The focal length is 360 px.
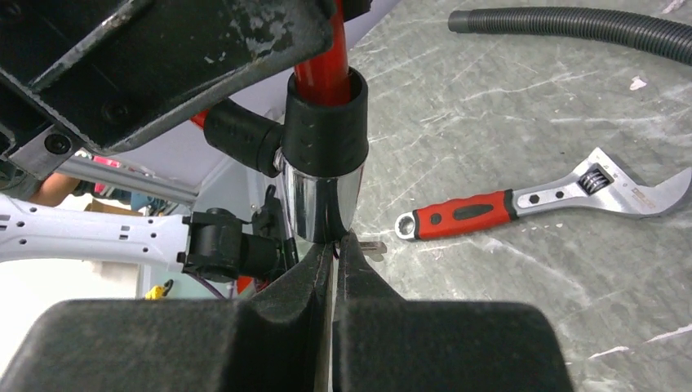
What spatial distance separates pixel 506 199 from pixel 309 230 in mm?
265

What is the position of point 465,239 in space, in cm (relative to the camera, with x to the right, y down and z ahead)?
(11.6, 4.6, 36.2)

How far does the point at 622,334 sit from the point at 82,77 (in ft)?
1.14

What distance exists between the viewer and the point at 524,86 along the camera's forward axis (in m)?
0.37

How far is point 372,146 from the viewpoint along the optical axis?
0.49m

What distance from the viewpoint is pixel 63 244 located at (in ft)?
1.21

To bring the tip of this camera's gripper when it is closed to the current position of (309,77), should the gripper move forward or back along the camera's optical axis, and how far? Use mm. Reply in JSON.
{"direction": "back", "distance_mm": 70}

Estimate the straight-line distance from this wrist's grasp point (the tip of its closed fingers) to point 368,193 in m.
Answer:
0.32

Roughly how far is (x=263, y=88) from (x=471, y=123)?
0.40 m

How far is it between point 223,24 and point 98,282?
2899 millimetres

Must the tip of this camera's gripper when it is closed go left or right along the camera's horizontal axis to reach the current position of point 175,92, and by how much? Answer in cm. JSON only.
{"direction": "left", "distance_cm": 3.9}

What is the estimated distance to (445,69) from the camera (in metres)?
0.44

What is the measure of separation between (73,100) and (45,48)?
1.3 centimetres

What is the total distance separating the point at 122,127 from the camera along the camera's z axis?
0.10 meters

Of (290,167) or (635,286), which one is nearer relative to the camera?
(290,167)

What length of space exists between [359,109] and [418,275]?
1.067ft

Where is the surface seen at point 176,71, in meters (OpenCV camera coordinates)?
(-0.041, -0.029, 0.083)

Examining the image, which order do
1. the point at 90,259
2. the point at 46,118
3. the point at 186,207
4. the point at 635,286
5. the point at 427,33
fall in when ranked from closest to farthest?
the point at 46,118 < the point at 635,286 < the point at 90,259 < the point at 427,33 < the point at 186,207

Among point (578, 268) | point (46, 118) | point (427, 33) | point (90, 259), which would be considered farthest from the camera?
point (427, 33)

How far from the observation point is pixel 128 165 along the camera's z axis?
2.318 feet

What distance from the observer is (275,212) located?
57.2 centimetres

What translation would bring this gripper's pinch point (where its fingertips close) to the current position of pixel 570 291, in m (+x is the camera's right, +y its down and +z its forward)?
(0.186, 0.062, 0.141)

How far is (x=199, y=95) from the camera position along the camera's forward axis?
0.268 ft

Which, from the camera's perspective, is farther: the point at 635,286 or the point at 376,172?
the point at 376,172

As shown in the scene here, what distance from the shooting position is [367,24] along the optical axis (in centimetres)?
56.3

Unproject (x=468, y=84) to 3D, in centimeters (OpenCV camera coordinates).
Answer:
(13.6, -12.8, 41.2)

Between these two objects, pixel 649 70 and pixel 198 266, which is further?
pixel 198 266
